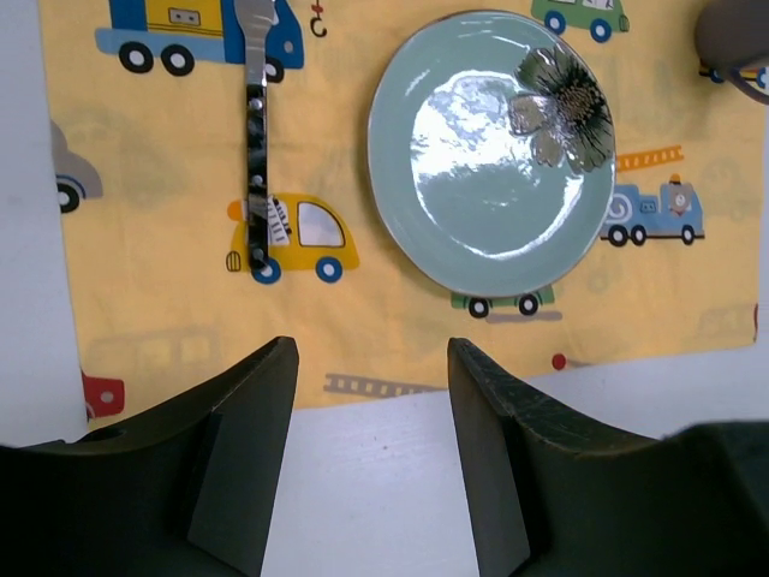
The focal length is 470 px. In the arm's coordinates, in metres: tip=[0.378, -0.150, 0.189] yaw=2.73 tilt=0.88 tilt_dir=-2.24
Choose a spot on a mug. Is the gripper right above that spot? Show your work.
Mug: at (729, 33)
Where the gripper would land: (303, 308)
Error right in the image ≈ 0.333 m
Error up in the image ≈ 0.210 m
Image right, in the arm's axes = (cos(yaw), sin(yaw)) = (cos(2.73), sin(2.73)) = (-0.916, 0.400)
Image up, in the arm's axes = (-sin(yaw), cos(yaw)) = (-0.400, -0.916)
Move = error right × image right + error up × image up = 0.333 × (-0.916, 0.400) + 0.210 × (-0.400, -0.916) = (-0.389, -0.059) m
New position = tip + move = (0.378, -0.150) + (-0.389, -0.059) = (-0.011, -0.209) m
Distance to move = √((-0.389)² + (-0.059)²) = 0.393 m
Lined up (within 0.02 m)? 0.393 ≥ 0.02, so no
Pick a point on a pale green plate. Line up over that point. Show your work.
Pale green plate: at (495, 221)
Where the gripper would land: (303, 308)
Error right in the image ≈ 0.141 m
Error up in the image ≈ 0.060 m
Image right, in the arm's axes = (cos(yaw), sin(yaw)) = (cos(2.73), sin(2.73)) = (-0.916, 0.400)
Image up, in the arm's axes = (-sin(yaw), cos(yaw)) = (-0.400, -0.916)
Move = error right × image right + error up × image up = 0.141 × (-0.916, 0.400) + 0.060 × (-0.400, -0.916) = (-0.153, 0.001) m
New position = tip + move = (0.378, -0.150) + (-0.153, 0.001) = (0.225, -0.149) m
Distance to move = √((-0.153)² + 0.001²) = 0.153 m
Lined up before the move (within 0.02 m)? 0.153 ≥ 0.02, so no
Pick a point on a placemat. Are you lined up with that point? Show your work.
Placemat: at (170, 305)
Where the gripper would land: (303, 308)
Error right in the image ≈ -0.084 m
Error up in the image ≈ 0.004 m
Image right, in the arm's axes = (cos(yaw), sin(yaw)) = (cos(2.73), sin(2.73)) = (-0.916, 0.400)
Image up, in the arm's axes = (-sin(yaw), cos(yaw)) = (-0.400, -0.916)
Move = error right × image right + error up × image up = -0.084 × (-0.916, 0.400) + 0.004 × (-0.400, -0.916) = (0.075, -0.037) m
New position = tip + move = (0.378, -0.150) + (0.075, -0.037) = (0.453, -0.187) m
Distance to move = √(0.075² + (-0.037)²) = 0.084 m
Lined up (within 0.02 m)? 0.084 ≥ 0.02, so no
